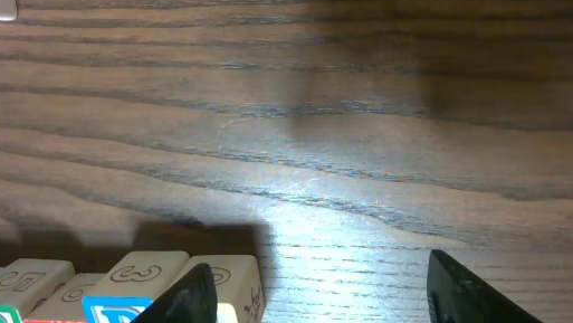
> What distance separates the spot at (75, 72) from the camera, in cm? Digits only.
14.4
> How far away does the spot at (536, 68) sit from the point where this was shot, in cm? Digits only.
11.1
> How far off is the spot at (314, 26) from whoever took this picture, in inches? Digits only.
4.8
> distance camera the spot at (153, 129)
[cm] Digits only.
14.6
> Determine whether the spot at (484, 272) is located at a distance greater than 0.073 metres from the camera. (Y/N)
Y
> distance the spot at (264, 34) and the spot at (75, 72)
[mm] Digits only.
77
